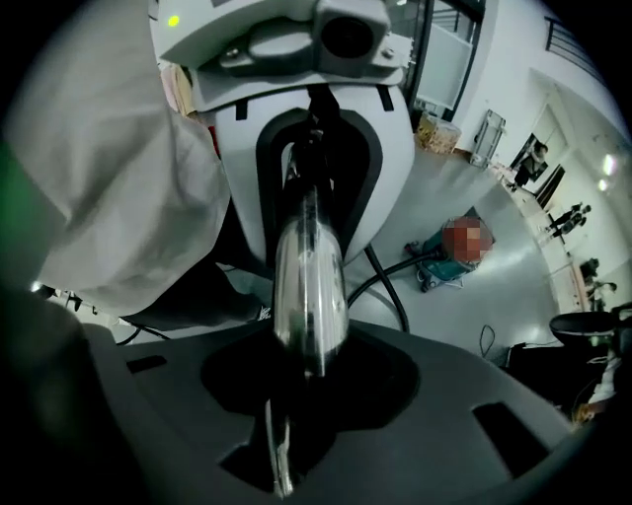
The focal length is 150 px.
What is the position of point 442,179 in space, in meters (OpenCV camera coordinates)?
(1.696, -0.872, 1.460)

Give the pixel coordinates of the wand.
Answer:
[309,286]

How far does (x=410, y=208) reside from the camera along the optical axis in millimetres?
1212

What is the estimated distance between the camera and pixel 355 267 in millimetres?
974

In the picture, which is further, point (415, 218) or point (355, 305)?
point (415, 218)

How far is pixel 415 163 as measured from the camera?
1.598 m

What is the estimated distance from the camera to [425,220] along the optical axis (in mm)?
1146

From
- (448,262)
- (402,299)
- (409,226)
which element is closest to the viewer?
(448,262)

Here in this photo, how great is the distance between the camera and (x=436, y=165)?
5.291 feet

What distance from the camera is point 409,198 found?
1.276 metres

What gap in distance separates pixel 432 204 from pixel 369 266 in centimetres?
103.0

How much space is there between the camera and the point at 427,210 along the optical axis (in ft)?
3.942

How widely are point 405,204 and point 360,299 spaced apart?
3.250 ft

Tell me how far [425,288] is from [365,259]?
0.450 meters

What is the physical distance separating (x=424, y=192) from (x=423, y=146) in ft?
4.352

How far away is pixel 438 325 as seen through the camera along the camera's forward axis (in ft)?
2.424

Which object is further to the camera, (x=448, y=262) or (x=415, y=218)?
(x=415, y=218)

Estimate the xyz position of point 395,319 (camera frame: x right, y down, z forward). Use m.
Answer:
(0.518, 0.450, 0.798)
